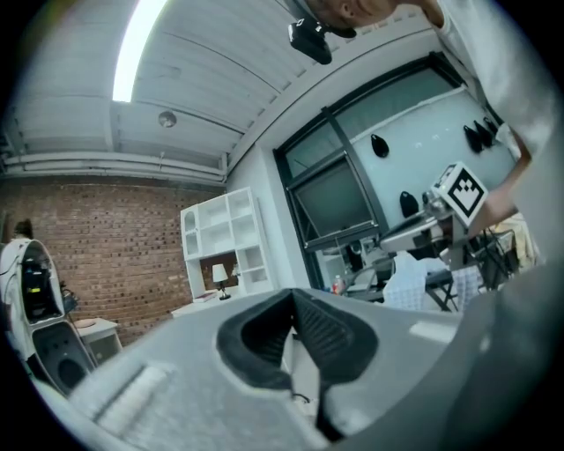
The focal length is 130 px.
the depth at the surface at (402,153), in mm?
about 936 mm
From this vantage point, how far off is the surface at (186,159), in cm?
about 172.0 cm
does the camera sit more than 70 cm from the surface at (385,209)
yes
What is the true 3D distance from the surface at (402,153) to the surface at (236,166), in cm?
about 230.0 cm
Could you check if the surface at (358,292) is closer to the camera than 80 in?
yes
